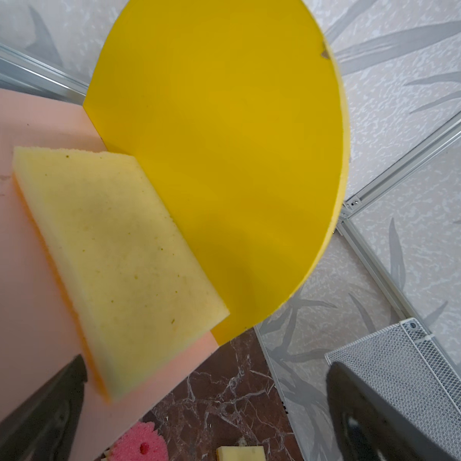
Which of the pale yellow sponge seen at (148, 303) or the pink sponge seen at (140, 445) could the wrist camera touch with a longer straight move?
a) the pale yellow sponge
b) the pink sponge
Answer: b
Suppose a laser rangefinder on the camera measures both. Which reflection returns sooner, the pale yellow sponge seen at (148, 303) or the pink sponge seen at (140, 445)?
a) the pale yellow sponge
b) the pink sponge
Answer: a
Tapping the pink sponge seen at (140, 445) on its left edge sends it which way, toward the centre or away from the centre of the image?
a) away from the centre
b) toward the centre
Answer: b
